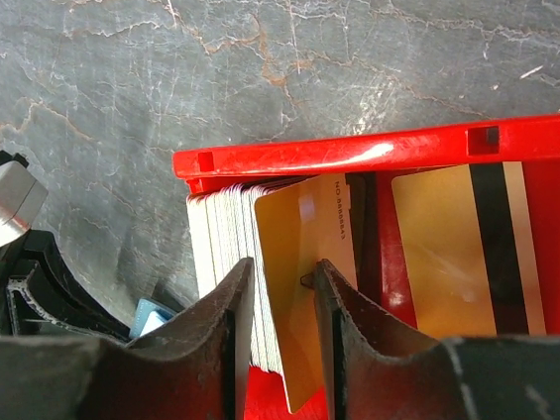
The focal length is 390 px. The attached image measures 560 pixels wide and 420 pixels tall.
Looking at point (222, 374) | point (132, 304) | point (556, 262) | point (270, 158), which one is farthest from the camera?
point (132, 304)

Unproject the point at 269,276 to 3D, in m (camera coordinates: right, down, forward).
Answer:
(-0.004, 0.023, 0.134)

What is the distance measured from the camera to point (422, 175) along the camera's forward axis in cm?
17.0

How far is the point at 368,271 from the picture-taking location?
191 millimetres

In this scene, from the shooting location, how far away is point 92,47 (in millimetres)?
277

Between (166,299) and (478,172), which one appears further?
(166,299)

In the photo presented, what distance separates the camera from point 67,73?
297mm

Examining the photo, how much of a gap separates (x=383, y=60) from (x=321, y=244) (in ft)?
0.296

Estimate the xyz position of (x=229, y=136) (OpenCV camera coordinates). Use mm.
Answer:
(-30, -43, 230)

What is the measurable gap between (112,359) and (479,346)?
0.034 meters

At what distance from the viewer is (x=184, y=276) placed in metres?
0.273

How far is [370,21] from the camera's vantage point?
0.583ft

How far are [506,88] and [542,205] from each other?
4.9 cm

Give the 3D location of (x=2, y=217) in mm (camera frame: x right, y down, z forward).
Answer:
(-133, 4, 188)

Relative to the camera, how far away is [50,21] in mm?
295

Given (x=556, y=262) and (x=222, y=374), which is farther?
(x=556, y=262)

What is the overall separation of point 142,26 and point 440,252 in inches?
8.77

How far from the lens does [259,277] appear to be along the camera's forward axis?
0.475 feet

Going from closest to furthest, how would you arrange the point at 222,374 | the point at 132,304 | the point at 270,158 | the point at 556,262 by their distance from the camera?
the point at 222,374 → the point at 270,158 → the point at 556,262 → the point at 132,304

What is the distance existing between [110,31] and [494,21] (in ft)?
0.762

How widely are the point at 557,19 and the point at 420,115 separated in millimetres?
58

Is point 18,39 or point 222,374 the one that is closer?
point 222,374

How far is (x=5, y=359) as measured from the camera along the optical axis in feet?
0.108
